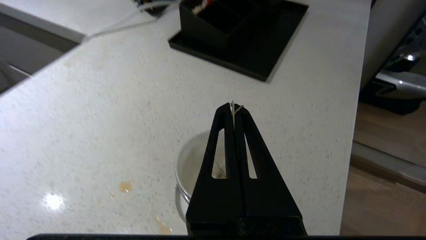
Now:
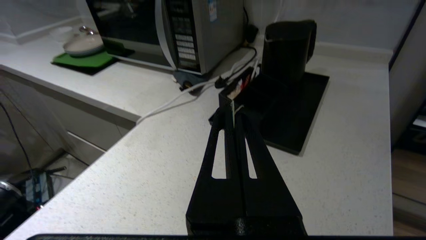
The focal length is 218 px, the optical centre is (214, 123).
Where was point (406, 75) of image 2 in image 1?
[386, 14]
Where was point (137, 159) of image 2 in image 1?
[78, 80]
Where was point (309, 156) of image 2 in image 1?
[276, 84]
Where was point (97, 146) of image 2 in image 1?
hidden
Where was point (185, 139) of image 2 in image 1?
[139, 60]
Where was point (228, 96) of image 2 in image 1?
[192, 10]
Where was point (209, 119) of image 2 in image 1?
[169, 41]
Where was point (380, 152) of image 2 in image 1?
[350, 83]
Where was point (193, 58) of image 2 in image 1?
out of view
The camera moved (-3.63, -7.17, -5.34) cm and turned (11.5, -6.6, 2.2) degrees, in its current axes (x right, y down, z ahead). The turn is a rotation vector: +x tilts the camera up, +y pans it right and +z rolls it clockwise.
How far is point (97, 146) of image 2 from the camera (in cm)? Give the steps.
In image 1: hidden, so can't triangulate
Depth ≈ 115.5 cm
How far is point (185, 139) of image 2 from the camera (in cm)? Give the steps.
In image 1: (139, 60)
Lens distortion: small
Corrected for the turn = (139, 60) rotated by (-11.5, 6.6, -2.2) degrees = (167, 109)
Shift in y = 109 - 139 = -30 px
Pixels from centre = 109 - 123 = -14 px
Depth = (focal length * move down - pixels from centre * move ahead) / shift = (218 * (-7.17) - (-14) * (-5.34)) / (-30) = (-1563.06 - 74.76) / (-30) = -1637.82 / (-30) = 54.6 cm
